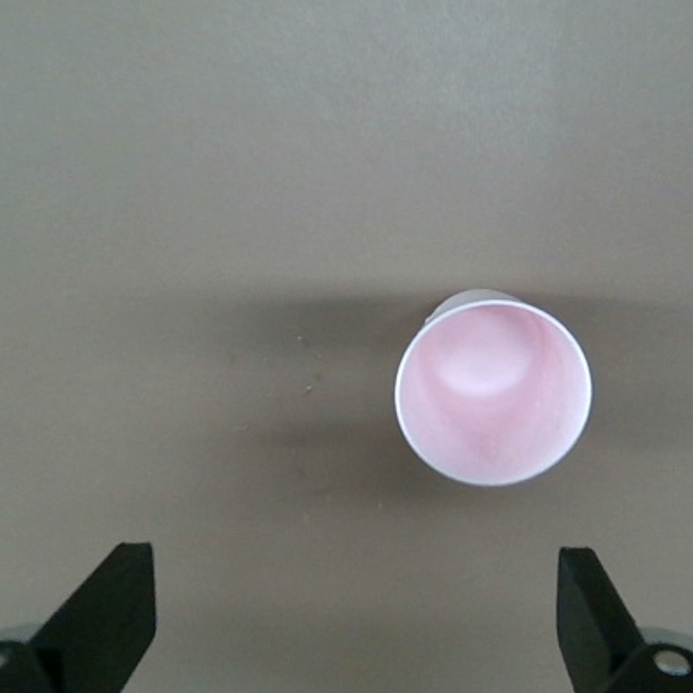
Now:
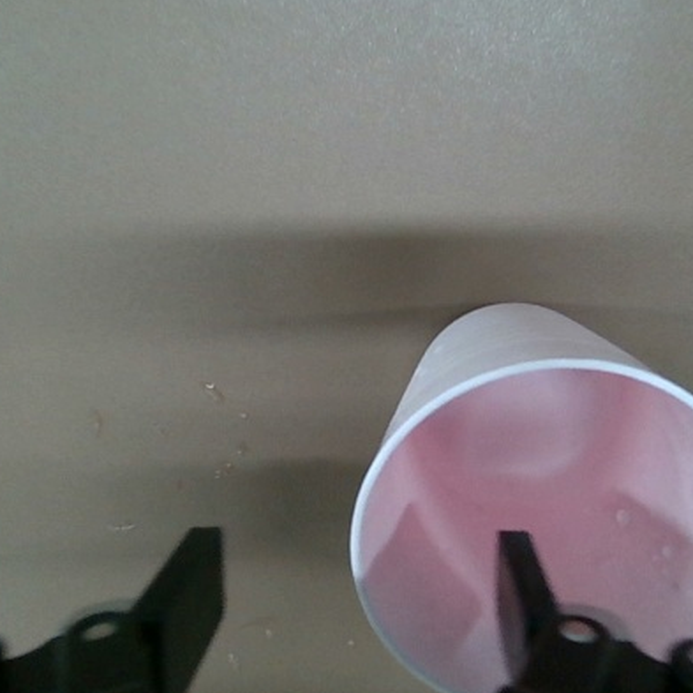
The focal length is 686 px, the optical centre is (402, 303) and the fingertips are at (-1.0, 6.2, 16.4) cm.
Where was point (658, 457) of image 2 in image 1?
[555, 369]
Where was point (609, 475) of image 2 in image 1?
[534, 385]
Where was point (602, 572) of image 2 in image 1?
[522, 432]
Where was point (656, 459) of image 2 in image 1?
[554, 370]
